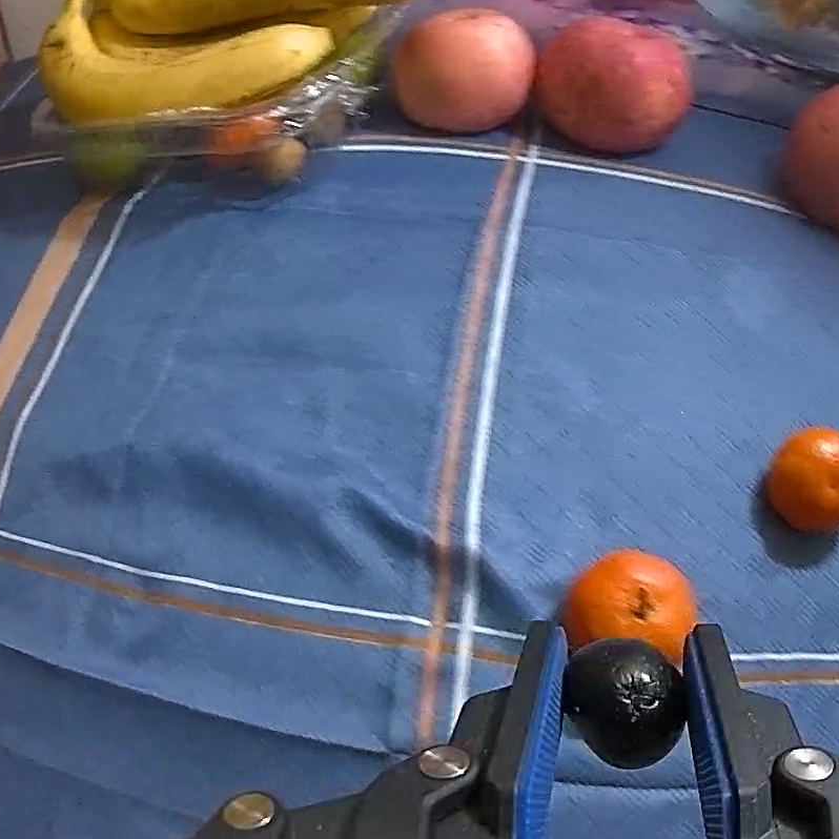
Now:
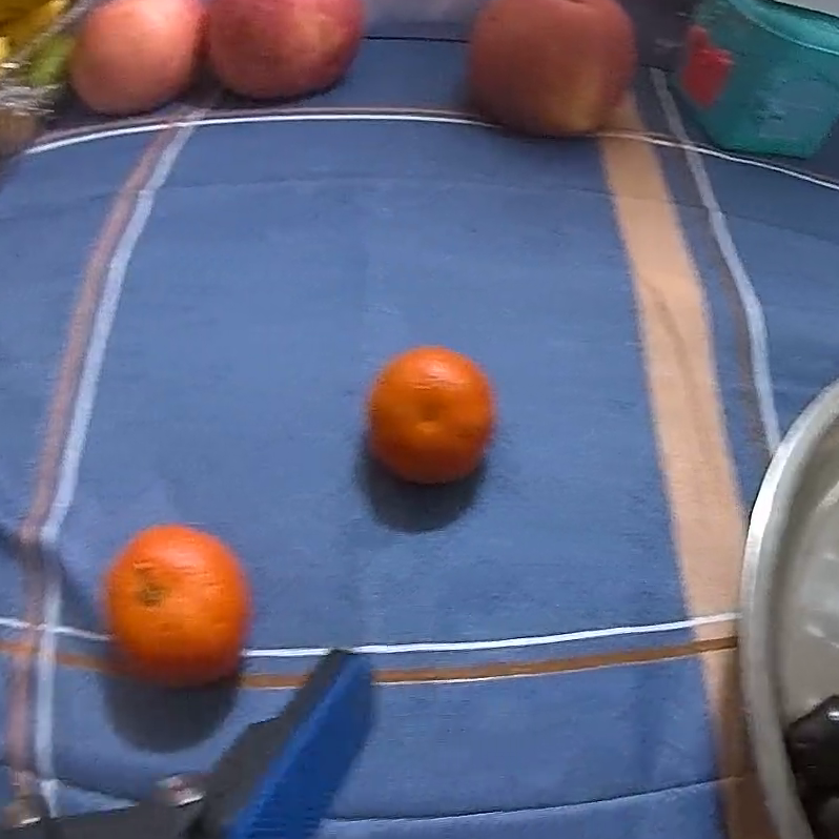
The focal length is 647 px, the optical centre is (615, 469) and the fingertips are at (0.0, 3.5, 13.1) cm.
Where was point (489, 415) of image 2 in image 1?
out of view
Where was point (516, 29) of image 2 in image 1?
out of view
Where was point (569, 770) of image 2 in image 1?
out of view
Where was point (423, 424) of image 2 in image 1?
[829, 489]
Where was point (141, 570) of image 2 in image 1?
[632, 588]
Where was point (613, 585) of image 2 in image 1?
out of view
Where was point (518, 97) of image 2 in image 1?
[837, 201]
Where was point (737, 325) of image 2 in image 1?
out of view
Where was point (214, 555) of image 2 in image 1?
[676, 578]
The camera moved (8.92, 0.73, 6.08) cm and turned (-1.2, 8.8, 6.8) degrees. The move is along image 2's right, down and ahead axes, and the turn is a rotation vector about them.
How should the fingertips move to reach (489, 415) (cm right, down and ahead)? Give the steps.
In image 1: out of view, so can't triangulate
Depth ~ 17.2 cm
Right of the camera = (x - centre x) * depth / focal length = (489 - 615) * 17.2 / 647 = -3.3 cm
Down from the camera = (y - centre y) * depth / focal length = (415 - 469) * 17.2 / 647 = -1.4 cm
Offset = (right, down, depth) - fingertips = (-3.3, -1.4, 17.2) - (0.0, 3.5, 13.1) = (-3.3, -4.9, 4.1) cm
Would the fingertips close on that exact spot? no
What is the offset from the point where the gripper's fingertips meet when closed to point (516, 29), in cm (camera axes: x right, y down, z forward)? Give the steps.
In image 1: out of view, so can't triangulate
Depth ~ 21.8 cm
Right of the camera ~ -4.0 cm
Down from the camera ~ -18.0 cm
Offset = (right, down, depth) - fingertips = (-4.0, -18.0, 21.8) - (0.0, 3.5, 13.1) = (-4.0, -21.5, 8.7) cm
Would the fingertips close on that exact spot? no
